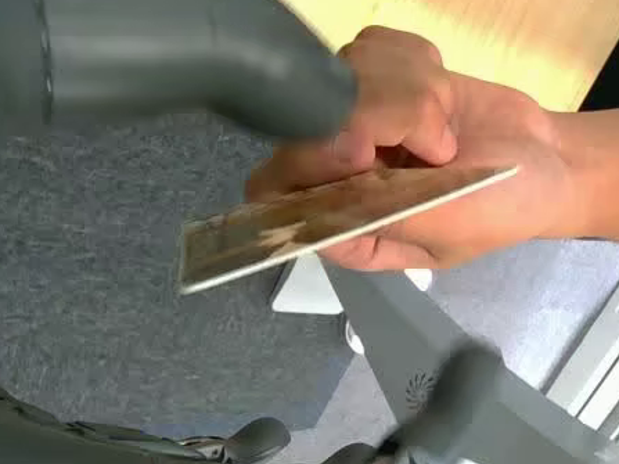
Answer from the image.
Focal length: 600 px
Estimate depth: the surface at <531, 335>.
2.52m

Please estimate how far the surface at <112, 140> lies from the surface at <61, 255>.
0.24m

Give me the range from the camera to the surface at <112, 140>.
1.08m

